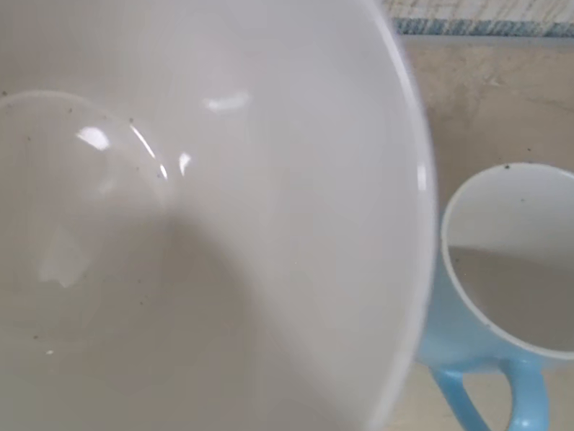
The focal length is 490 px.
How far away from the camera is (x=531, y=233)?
29.7cm

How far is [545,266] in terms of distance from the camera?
0.996ft

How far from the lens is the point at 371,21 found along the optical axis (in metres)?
0.066

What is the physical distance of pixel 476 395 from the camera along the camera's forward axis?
325 mm

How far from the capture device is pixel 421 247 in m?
0.071

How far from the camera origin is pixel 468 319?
0.236 m
